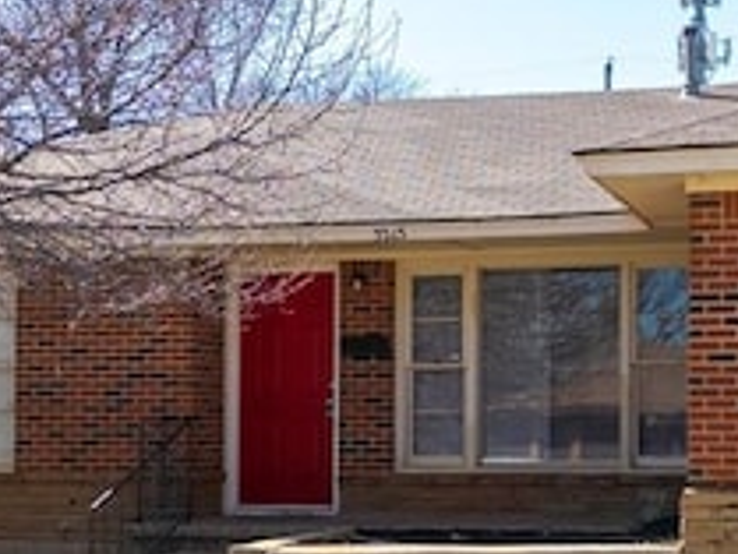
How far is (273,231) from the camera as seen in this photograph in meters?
11.2

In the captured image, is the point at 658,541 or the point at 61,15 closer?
the point at 61,15

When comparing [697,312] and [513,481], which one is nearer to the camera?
[697,312]

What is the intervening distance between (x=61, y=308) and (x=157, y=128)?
4799 millimetres

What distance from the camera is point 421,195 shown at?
471 inches

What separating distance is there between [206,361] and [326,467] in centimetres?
129

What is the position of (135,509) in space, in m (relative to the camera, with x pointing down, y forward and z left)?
(1.84, 11.86, 1.83)

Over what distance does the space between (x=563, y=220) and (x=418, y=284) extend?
1630 mm

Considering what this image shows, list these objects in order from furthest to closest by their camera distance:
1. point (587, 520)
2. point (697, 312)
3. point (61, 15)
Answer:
point (587, 520) → point (697, 312) → point (61, 15)

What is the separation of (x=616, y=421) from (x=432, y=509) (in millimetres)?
1599

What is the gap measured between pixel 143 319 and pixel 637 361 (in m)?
3.95

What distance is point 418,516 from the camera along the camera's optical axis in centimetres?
1161

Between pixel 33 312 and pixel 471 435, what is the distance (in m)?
3.76

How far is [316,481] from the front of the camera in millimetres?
12024

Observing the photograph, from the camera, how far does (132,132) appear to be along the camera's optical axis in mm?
8053

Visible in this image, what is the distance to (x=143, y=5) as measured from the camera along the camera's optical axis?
7.11 meters

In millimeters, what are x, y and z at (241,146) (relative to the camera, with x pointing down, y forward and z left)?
(-689, 8117, 668)

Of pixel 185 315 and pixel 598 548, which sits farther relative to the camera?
pixel 185 315

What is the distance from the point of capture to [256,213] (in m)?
10.2

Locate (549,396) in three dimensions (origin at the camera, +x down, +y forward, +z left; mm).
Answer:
(951, 11722, -1428)

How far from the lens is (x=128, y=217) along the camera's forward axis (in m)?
7.90

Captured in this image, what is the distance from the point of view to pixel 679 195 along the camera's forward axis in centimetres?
937

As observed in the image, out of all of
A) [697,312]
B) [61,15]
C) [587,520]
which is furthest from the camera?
[587,520]
